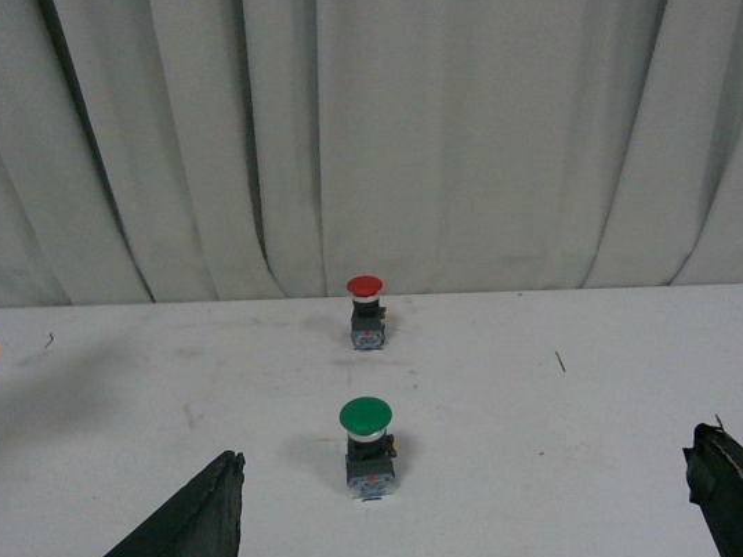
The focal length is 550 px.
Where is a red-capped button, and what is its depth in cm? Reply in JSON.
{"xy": [365, 285], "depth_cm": 59.2}
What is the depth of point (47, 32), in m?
0.546
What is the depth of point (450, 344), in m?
0.622
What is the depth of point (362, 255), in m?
0.687
